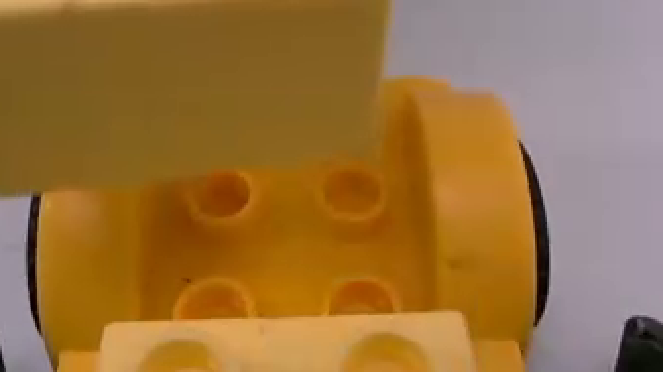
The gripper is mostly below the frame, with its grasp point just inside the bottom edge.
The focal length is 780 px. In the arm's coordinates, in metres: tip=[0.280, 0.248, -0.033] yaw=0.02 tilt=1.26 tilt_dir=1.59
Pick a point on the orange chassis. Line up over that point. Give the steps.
Orange chassis: pixel (469, 213)
Going straight down, the gripper lands at: (312, 366)
Offset right in the image ~ 0.017 m
Offset up in the image ~ 0.008 m
Image right, in the arm's axes = (cos(yaw), sin(yaw)) = (cos(0.02), sin(0.02)) = (1.000, 0.020)
Image up, in the arm's axes = (-sin(yaw), cos(yaw)) = (-0.020, 1.000)
Move = offset right * image right + offset up * image up = 0.017 * (1.000, 0.020) + 0.008 * (-0.020, 1.000) = (0.017, 0.008) m
New position = tip + move = (0.280, 0.248) + (0.017, 0.008) = (0.297, 0.256) m
Length of the move = sqrt(0.017**2 + 0.008**2) = 0.019 m
Already lined up (within 0.02 m)? 0.019 < 0.02, so yes
